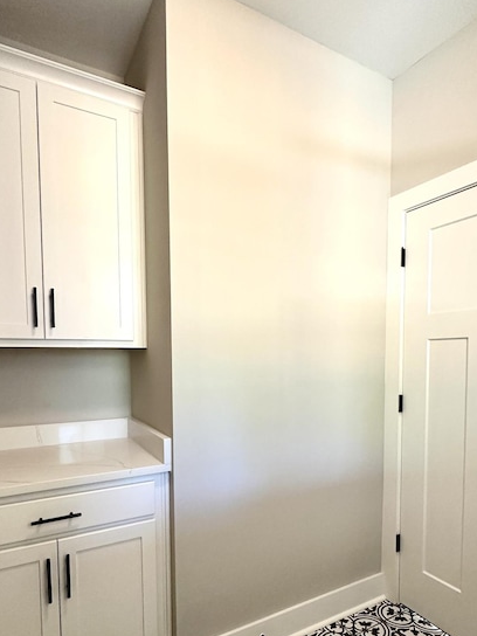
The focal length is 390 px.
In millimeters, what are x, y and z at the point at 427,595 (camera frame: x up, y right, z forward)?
(-1437, 979, 1783)

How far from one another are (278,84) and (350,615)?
8.69ft

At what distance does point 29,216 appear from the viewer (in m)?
1.72

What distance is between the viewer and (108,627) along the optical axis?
1400mm

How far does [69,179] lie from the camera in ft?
5.93

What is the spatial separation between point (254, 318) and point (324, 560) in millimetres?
1305

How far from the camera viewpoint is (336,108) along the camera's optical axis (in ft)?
6.99

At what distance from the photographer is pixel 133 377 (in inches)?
83.5

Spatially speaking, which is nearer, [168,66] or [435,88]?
[168,66]

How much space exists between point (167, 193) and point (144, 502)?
1.23 meters

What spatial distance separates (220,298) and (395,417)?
1.18 metres

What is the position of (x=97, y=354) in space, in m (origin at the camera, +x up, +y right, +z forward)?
(-0.22, -0.75, 2.14)

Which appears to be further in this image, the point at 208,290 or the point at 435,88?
the point at 435,88

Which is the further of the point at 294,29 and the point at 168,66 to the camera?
the point at 294,29

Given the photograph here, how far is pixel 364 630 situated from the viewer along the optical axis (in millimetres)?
1720

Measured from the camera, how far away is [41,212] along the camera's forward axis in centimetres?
175

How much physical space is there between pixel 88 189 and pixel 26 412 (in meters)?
1.09

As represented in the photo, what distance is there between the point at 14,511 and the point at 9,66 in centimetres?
168

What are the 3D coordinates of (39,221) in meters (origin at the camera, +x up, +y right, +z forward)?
(0.37, -0.81, 1.74)

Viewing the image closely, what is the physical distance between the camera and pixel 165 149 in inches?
66.7

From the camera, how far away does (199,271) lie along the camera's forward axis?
1.66m
